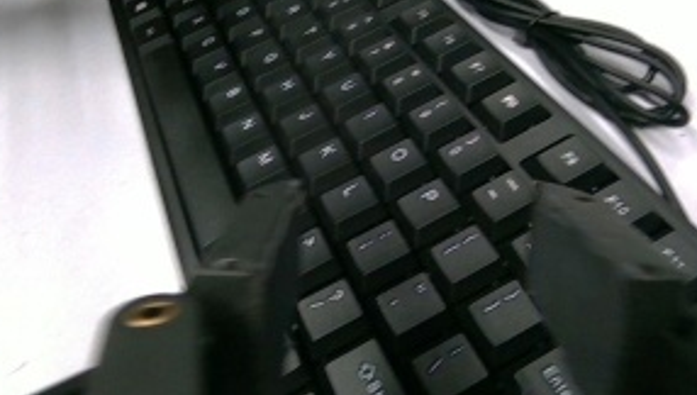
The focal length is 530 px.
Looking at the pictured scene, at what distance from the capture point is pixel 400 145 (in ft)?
0.540

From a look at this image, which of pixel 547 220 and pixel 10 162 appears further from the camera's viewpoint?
pixel 10 162

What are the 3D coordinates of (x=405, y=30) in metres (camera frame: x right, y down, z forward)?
(0.022, -0.063, 0.198)

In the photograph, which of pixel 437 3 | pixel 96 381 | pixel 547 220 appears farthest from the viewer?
pixel 437 3

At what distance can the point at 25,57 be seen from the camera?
0.276 meters

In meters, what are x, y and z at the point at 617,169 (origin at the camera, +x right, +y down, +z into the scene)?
(0.075, -0.008, 0.145)

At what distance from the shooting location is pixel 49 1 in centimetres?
30.7

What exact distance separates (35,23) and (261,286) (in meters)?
0.296

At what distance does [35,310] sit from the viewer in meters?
0.183

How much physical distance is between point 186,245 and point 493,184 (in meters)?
0.096

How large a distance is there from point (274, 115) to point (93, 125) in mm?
97

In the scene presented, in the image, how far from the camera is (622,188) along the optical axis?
139mm

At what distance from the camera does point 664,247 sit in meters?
0.127

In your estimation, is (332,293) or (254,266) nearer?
(254,266)

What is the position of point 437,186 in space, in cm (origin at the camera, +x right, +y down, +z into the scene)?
(2.6, -0.3, 15.3)

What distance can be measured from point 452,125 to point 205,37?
0.119 metres

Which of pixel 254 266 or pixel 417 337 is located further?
pixel 417 337

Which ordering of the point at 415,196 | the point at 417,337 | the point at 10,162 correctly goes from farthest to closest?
the point at 10,162 > the point at 415,196 > the point at 417,337

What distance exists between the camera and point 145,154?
8.51 inches

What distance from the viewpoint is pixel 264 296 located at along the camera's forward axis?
0.241 feet

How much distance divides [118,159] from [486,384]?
16.8 cm

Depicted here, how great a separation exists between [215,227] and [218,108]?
0.170 feet

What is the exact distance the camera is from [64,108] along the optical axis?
0.803 feet
